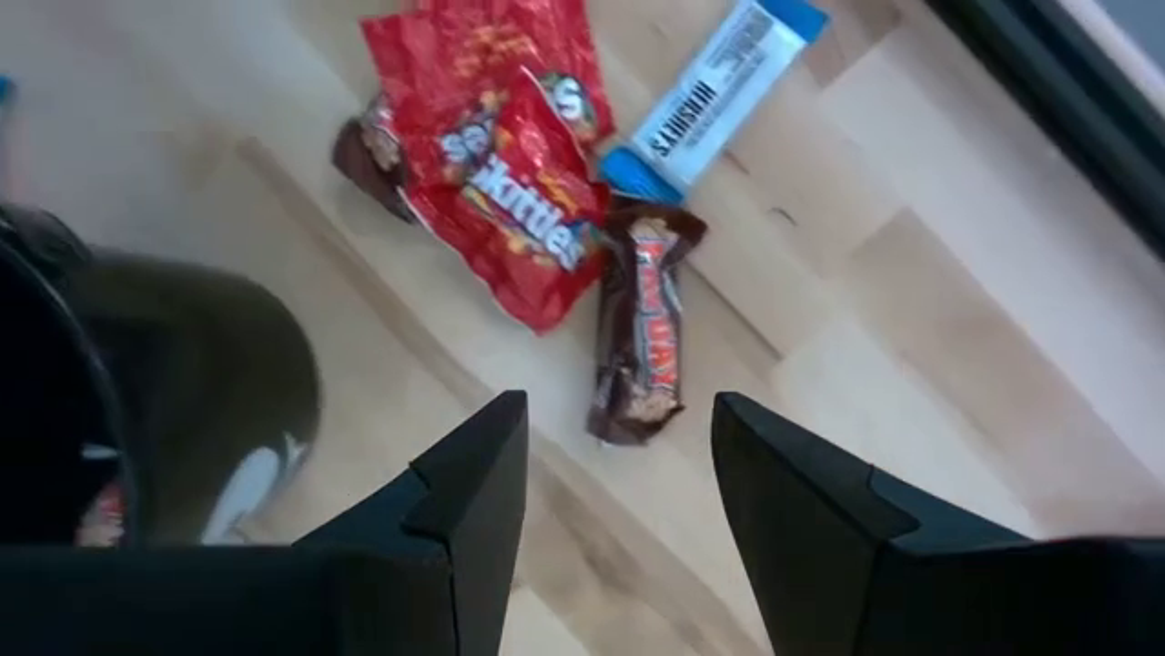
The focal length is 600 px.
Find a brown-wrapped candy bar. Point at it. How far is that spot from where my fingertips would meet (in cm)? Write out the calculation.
Where the fingertips would meet: pixel (637, 425), depth ≈ 10.9 cm
Brown-wrapped candy bar: pixel (652, 230), depth ≈ 21.7 cm
Ahead = object depth - fingertip depth = 21.7 - 10.9 = 10.8 cm
Right of the fingertips ≈ 1.6 cm
Down from the fingertips ≈ -5.3 cm
Distance = sqrt(ahead^2 + right^2 + down^2) = sqrt(10.8^2 + 1.6^2 + (-5.3)^2) = 12.1 cm
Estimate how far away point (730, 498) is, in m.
0.10
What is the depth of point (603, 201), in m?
0.23
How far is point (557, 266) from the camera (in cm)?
22.9
